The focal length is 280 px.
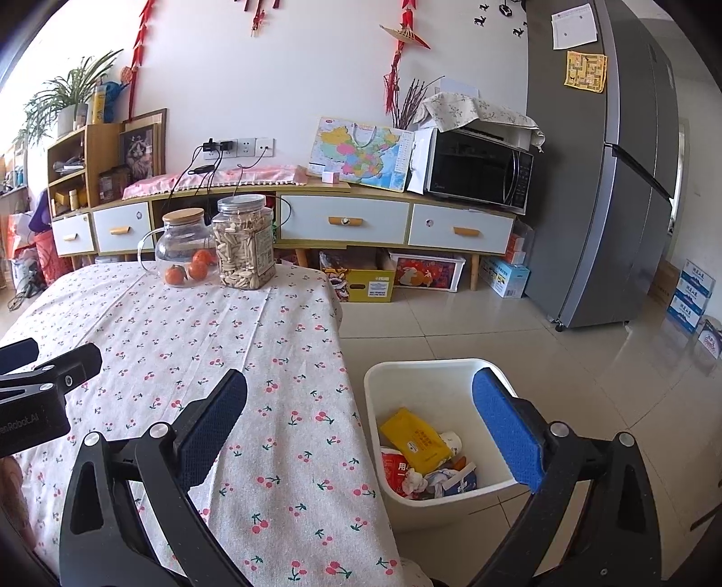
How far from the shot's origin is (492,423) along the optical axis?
0.280 ft

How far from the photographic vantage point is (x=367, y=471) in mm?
206

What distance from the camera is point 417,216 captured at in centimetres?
100.4

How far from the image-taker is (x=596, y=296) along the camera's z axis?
87.0 centimetres

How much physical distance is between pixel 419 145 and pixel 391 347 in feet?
2.49

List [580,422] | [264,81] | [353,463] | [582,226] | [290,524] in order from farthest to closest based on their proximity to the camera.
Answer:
[264,81] > [582,226] > [580,422] > [353,463] > [290,524]

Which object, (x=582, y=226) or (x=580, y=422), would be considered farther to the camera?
(x=582, y=226)

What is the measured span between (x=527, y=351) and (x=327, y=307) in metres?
0.80

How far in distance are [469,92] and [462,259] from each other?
0.83 meters

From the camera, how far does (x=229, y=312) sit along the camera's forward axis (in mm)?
383

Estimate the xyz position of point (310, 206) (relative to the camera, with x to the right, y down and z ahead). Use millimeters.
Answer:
(-181, -313, 942)

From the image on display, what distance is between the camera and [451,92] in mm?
742

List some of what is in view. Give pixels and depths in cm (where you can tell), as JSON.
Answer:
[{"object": "blue-white carton", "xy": [460, 486], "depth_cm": 34.1}, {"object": "microwave", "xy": [479, 172], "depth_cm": 90.1}, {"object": "white trash bin", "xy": [433, 370], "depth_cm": 41.1}, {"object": "red packet", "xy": [397, 470], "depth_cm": 39.1}, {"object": "grey fridge", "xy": [605, 181]}, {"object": "yellow packet", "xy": [418, 440], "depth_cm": 42.0}]

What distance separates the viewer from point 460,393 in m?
0.44

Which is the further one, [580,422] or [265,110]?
[265,110]

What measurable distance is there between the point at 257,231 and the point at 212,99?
1042 mm

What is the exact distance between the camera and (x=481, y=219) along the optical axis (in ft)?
3.38

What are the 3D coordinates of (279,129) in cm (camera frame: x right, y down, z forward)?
(-35.6, -72.0, 102.2)
